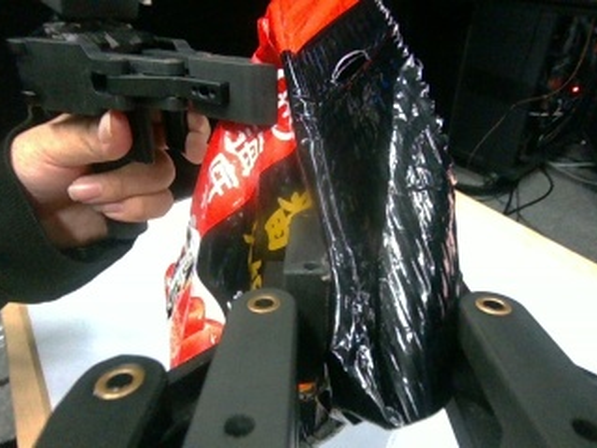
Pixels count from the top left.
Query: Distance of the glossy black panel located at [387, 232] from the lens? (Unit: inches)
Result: around 3.2 in
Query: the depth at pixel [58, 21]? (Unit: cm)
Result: around 20.5 cm
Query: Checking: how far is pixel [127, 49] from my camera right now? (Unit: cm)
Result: around 19.1 cm
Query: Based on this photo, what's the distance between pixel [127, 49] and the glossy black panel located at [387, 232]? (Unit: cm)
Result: around 16.9 cm
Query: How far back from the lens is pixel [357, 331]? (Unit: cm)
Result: around 7.5 cm
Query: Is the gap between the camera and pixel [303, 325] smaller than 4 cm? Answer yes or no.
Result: no
